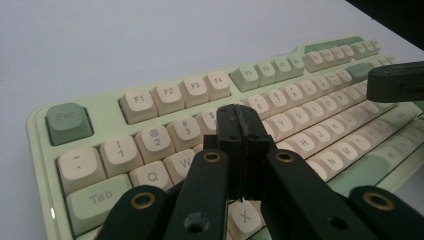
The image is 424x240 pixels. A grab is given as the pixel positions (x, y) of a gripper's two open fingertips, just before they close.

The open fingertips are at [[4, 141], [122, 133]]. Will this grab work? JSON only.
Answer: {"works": false, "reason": "blocked"}

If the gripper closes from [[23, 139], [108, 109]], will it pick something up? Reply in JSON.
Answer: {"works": true}

